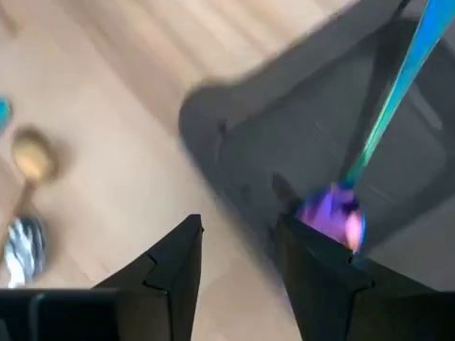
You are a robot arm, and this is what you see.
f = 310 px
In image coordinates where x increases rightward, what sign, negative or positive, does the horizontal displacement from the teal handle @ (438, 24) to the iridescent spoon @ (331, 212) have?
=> Negative
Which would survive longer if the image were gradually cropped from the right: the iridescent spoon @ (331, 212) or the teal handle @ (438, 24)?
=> The iridescent spoon
